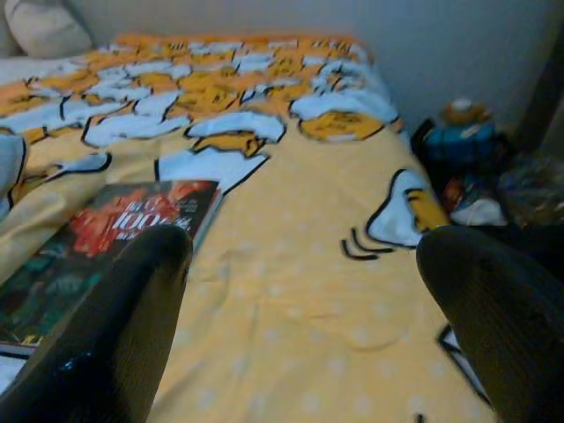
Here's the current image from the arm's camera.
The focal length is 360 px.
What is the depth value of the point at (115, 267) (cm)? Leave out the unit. 7.4
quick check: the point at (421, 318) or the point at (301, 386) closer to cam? point at (301, 386)
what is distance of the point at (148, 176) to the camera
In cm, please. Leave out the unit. 42.8
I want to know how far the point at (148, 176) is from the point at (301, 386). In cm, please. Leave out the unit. 30.9
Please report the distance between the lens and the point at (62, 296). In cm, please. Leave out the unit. 27.6
